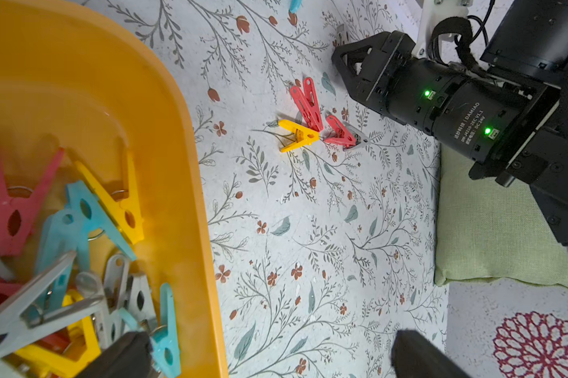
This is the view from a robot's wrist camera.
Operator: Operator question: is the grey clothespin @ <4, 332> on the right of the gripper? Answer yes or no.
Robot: no
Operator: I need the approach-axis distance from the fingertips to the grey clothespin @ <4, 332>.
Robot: Approximately 1.7 centimetres.
